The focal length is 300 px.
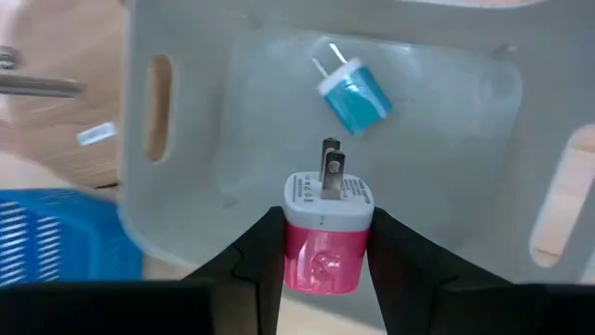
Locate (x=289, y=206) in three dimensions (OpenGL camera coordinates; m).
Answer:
(-0.003, -0.011, -0.091)

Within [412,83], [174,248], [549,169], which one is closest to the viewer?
[549,169]

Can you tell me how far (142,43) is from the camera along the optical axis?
0.14m

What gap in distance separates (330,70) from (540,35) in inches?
4.10

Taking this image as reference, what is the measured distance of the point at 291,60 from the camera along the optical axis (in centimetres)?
19.5

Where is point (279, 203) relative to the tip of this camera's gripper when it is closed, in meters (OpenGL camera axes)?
(-0.024, -0.006, -0.106)

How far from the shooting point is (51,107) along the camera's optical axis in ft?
0.72

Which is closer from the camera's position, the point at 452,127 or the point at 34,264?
the point at 452,127

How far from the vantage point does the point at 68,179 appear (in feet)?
0.75

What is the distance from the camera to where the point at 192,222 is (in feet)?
0.59

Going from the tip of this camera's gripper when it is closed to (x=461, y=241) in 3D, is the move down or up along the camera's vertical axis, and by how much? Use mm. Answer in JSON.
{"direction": "down", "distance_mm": 26}

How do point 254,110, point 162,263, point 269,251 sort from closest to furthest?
point 269,251 → point 254,110 → point 162,263

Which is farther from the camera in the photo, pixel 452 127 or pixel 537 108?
pixel 452 127

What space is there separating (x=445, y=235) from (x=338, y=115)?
101mm

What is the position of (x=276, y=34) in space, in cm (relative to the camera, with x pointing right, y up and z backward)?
(-1.4, 8.6, -19.4)

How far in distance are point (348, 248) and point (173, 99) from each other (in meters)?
0.13

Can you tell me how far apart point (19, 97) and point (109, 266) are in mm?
147

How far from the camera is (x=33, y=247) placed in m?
0.26

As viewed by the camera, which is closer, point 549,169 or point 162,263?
point 549,169

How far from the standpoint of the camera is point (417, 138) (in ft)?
0.60

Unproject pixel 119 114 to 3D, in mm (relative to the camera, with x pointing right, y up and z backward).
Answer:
(-121, 37, -203)

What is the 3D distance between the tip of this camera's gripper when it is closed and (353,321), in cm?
5.4

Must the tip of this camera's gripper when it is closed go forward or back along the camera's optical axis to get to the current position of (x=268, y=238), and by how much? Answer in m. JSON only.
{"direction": "back", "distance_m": 0.030}

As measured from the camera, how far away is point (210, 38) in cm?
17.5

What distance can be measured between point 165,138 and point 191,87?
0.109 ft

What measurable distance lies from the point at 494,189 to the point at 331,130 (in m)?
0.10

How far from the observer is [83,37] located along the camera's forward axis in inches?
7.89
